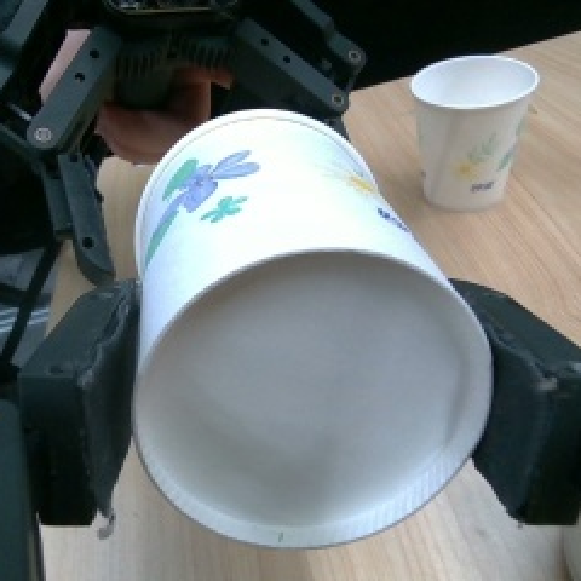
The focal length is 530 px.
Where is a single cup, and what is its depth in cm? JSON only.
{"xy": [470, 127], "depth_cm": 30.5}
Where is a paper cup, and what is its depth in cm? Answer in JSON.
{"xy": [303, 364], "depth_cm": 7.6}
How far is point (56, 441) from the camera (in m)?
0.07
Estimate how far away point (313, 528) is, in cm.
8.5
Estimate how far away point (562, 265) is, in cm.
30.3
